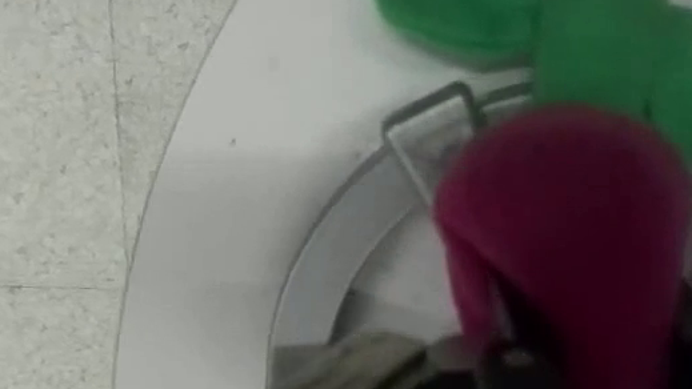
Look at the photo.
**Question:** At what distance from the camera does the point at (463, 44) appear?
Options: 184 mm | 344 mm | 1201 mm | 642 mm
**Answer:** 184 mm

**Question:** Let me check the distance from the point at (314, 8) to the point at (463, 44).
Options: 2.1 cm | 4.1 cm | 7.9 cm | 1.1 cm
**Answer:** 4.1 cm

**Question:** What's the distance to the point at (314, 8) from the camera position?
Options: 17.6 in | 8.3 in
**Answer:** 8.3 in

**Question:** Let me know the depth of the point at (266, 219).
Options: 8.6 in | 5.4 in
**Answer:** 8.6 in

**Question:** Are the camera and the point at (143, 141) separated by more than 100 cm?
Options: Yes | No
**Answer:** No

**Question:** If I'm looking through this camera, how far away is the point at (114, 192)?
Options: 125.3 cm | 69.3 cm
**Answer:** 69.3 cm

